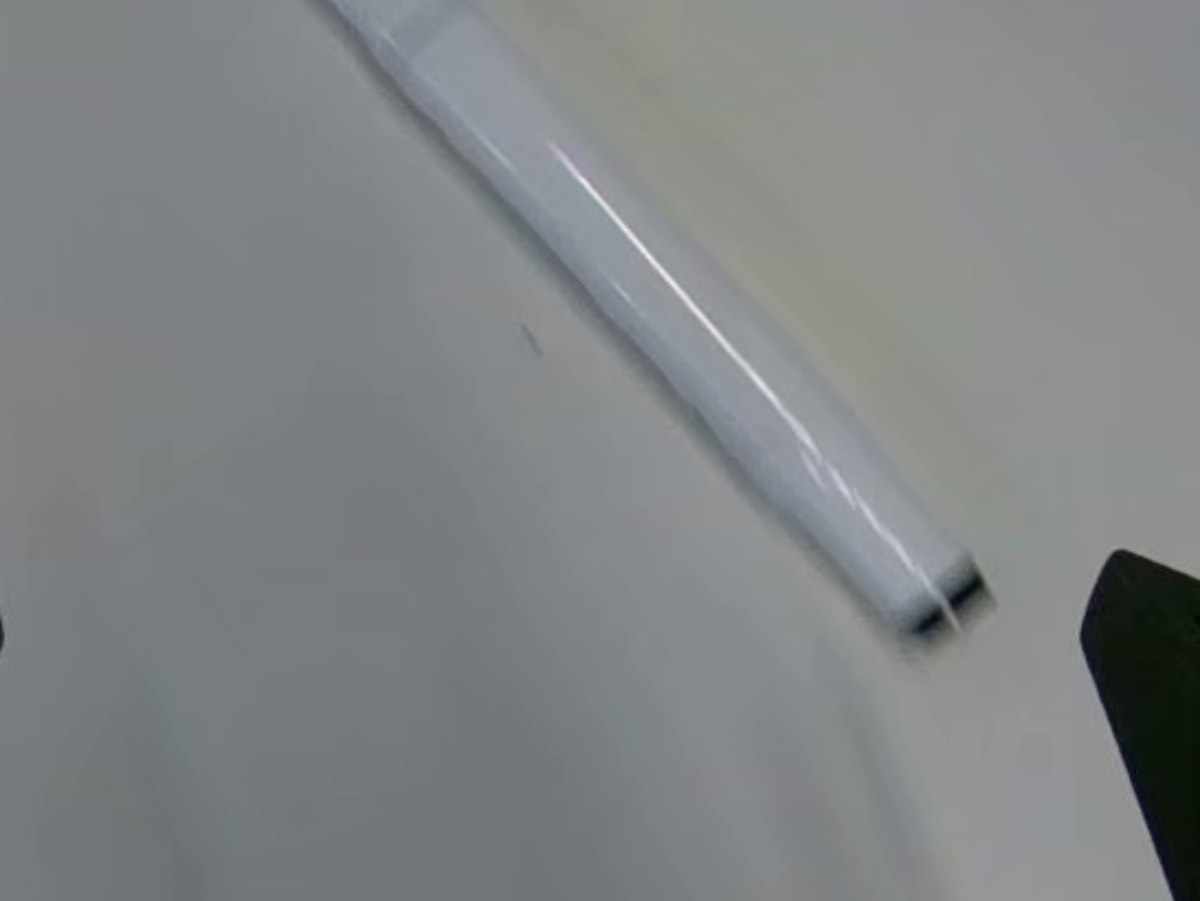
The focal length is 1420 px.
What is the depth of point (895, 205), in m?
0.229
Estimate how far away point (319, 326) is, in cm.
23.6
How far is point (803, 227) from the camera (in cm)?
23.0
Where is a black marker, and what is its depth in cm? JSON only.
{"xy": [614, 242], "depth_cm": 23.2}
